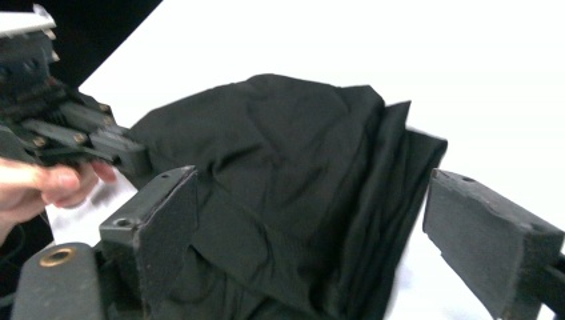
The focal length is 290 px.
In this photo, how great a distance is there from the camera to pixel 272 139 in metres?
0.208

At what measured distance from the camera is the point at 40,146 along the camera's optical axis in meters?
0.190

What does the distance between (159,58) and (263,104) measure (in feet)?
0.852

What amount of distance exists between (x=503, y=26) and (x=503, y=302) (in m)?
0.180

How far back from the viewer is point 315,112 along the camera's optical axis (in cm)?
20.4

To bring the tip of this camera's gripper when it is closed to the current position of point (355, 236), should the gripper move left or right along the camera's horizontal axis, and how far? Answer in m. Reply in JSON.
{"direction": "right", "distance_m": 0.028}

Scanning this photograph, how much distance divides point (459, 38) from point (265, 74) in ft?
0.483

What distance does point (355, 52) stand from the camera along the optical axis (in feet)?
0.733

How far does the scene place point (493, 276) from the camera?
0.065 m

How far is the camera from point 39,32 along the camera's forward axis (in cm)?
21.5

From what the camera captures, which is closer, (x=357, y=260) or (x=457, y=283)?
(x=457, y=283)

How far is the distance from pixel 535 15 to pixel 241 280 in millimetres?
230

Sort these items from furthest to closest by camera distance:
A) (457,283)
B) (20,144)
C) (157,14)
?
1. (157,14)
2. (20,144)
3. (457,283)

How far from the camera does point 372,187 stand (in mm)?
156

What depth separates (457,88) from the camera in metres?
0.167

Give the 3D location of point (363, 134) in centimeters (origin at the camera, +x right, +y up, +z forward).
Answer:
(4.9, 1.6, 17.6)

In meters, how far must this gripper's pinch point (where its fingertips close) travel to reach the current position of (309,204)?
0.060

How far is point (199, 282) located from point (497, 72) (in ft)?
0.704

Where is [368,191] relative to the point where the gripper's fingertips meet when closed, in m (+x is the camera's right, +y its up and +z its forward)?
(0.038, -0.010, 0.043)

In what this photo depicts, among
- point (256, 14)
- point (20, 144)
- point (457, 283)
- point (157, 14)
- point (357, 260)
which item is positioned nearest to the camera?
point (457, 283)

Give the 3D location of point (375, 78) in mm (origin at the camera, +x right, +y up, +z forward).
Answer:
(65, 57, 200)

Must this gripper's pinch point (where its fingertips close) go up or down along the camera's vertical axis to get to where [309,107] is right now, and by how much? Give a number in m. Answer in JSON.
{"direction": "up", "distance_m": 0.044}

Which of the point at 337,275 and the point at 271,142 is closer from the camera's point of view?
the point at 337,275

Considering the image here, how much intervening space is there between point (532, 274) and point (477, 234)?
13mm

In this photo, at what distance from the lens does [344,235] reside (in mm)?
153

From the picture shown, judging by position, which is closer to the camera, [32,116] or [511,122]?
[511,122]

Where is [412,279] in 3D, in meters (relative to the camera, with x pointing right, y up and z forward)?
(0.059, -0.054, 0.130)
